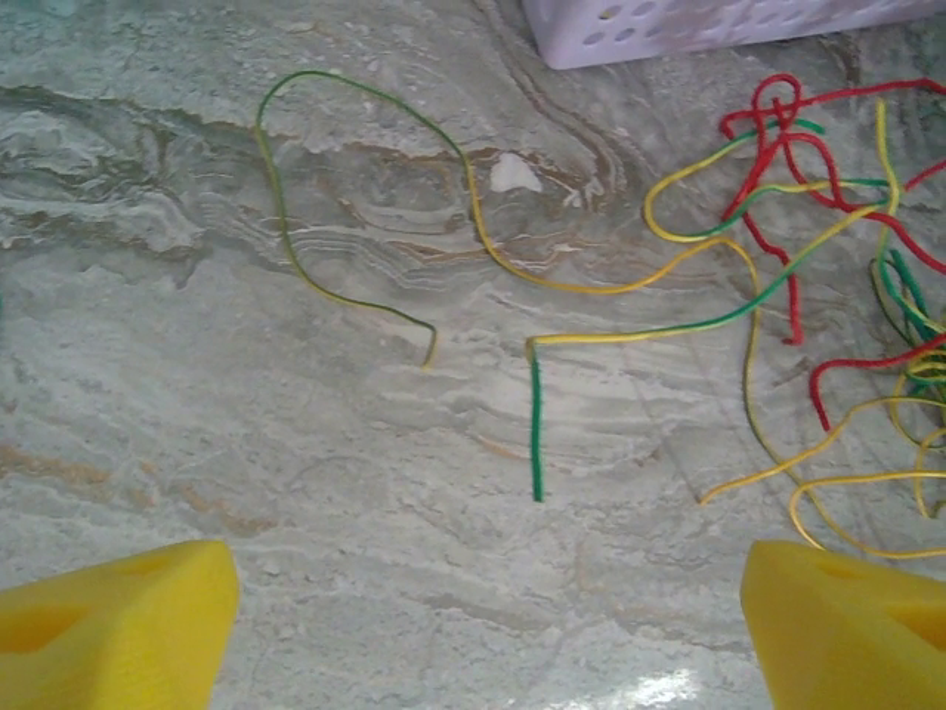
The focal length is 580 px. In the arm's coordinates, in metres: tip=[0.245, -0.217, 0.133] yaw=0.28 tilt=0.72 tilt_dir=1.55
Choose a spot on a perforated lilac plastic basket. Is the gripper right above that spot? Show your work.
Perforated lilac plastic basket: at (580, 33)
Where the gripper would land: (405, 531)
Offset right in the image ≈ 0.059 m
Offset up in the image ≈ 0.188 m
Image right, in the arm's axes = (cos(yaw), sin(yaw)) = (cos(0.28), sin(0.28)) = (0.961, 0.276)
Image up, in the arm's axes = (-sin(yaw), cos(yaw)) = (-0.276, 0.961)
Move = offset right × image right + offset up × image up = 0.059 × (0.961, 0.276) + 0.188 × (-0.276, 0.961) = (0.005, 0.197) m
New position = tip + move = (0.245, -0.217) + (0.005, 0.197) = (0.250, -0.020) m
Distance to move = √(0.005² + 0.197²) = 0.197 m
Lined up (within 0.02 m)? 0.197 ≥ 0.02, so no
